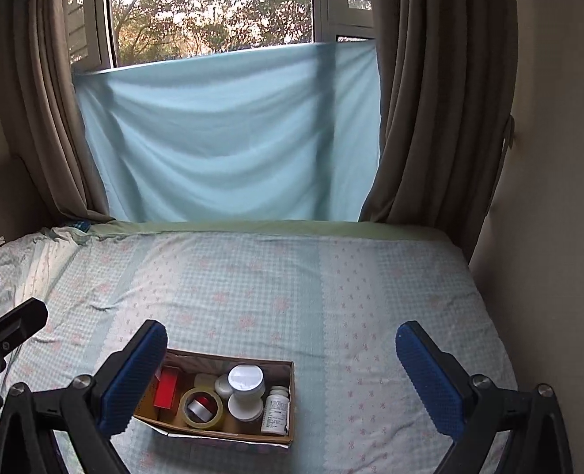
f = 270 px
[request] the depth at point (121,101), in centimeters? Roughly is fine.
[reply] 88 cm
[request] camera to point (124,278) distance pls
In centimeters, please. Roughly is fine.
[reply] 77 cm
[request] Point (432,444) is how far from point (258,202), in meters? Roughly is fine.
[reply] 1.09 m
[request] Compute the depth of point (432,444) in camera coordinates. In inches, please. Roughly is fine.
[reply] 15 in
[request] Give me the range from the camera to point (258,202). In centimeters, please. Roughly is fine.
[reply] 119 cm
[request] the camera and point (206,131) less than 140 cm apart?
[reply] Yes
